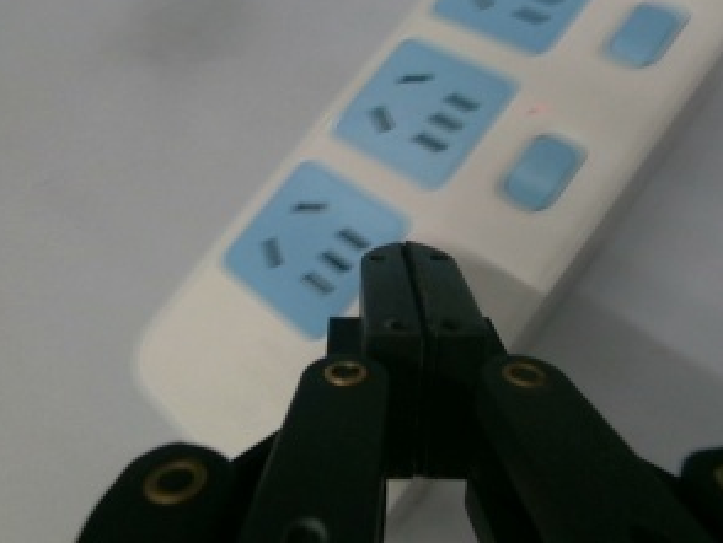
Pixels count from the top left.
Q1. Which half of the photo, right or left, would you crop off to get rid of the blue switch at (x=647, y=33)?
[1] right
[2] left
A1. [1]

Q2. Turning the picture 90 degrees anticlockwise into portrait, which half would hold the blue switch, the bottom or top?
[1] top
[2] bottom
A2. [1]

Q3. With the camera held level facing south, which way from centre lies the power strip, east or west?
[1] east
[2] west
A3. [2]

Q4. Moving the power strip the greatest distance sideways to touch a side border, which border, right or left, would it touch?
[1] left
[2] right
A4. [1]

